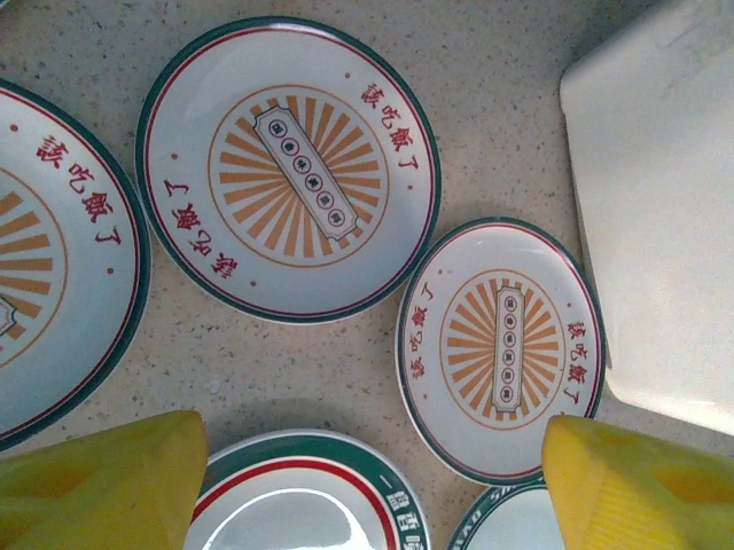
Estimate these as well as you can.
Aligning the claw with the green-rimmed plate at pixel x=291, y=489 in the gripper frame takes 0.05 m to the left and 0.16 m down.
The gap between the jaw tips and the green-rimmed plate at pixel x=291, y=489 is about 0.20 m.
